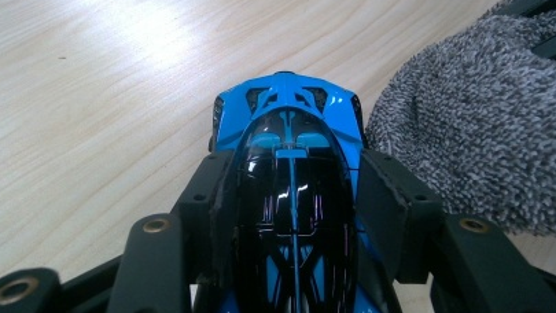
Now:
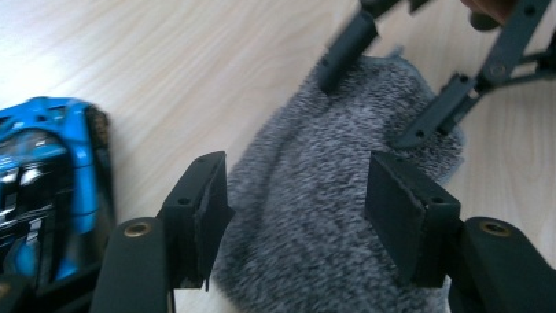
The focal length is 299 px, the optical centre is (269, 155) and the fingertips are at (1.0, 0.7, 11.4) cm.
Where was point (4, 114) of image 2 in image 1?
[260, 85]
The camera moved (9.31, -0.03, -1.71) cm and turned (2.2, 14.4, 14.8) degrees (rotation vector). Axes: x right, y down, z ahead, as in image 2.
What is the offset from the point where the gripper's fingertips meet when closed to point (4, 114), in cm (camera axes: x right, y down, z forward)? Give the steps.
Same point in image 1: (260, 85)
Lens distortion: small
Corrected for the turn = (260, 85) rotated by (-2.2, -14.4, -14.8) degrees = (167, 109)
Shift in x = 167 - 4 = 163 px
Pixels from centre = 167 - 269 = -102 px
Depth = (focal length * move right - pixels from centre * move ahead) / shift = (299 * 9.31 - (-102) * (-1.71)) / 163 = (2783.69 - 174.42) / 163 = 2609.27 / 163 = 16.0 cm
Right of the camera = (x - centre x) * depth / focal length = (4 - 269) * 16.0 / 299 = -14.2 cm
Down from the camera = (y - centre y) * depth / focal length = (114 - 155) * 16.0 / 299 = -2.2 cm
From the fingertips = (right, down, depth) - fingertips = (-14.2, -2.2, 16.0) - (1.0, 0.7, 11.4) = (-15.2, -2.9, 4.6) cm
Between the fingers? no
